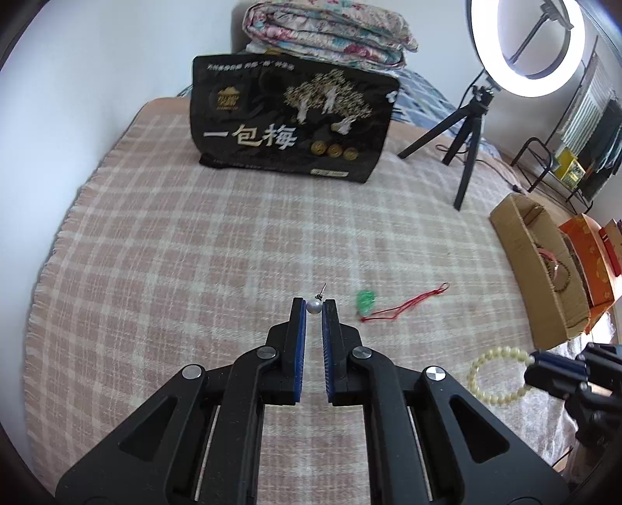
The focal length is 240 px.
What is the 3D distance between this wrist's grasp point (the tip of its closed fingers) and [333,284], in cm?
9.4

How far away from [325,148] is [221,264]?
0.576ft

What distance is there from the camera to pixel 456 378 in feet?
0.596

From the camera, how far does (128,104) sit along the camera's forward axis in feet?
0.946

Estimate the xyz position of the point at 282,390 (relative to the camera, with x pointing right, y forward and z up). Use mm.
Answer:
(-9, 66, -46)

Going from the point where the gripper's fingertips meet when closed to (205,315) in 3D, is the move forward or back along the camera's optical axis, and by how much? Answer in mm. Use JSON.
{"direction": "forward", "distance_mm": 53}

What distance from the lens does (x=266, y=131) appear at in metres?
0.255

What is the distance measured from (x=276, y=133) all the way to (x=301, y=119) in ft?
0.112

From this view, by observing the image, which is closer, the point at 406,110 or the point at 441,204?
the point at 441,204

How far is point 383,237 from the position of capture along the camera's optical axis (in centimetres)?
26.6

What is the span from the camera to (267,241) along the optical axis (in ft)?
0.774

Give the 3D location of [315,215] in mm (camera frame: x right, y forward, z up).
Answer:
(5, 266, 33)

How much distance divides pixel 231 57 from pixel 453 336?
0.377 metres

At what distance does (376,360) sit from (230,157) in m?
0.281

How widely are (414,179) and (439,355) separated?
0.264m

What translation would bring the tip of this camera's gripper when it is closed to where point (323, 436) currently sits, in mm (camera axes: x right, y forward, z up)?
(9, 15, -117)

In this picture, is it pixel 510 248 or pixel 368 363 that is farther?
pixel 510 248

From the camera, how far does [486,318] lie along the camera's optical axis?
225 mm

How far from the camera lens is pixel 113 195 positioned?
230mm

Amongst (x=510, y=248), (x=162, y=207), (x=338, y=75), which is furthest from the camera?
(x=510, y=248)

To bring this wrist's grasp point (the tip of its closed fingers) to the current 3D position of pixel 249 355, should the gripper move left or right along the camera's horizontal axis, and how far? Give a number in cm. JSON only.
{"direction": "left", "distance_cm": 2.2}

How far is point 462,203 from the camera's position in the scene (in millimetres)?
335

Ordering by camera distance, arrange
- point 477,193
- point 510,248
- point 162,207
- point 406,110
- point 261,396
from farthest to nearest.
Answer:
point 406,110, point 477,193, point 510,248, point 162,207, point 261,396

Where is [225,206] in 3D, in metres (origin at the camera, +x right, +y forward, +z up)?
(-0.095, 0.251, 0.043)

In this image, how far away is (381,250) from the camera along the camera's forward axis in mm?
255

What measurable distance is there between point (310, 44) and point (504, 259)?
1003 millimetres

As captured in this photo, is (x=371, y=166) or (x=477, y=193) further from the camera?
(x=477, y=193)
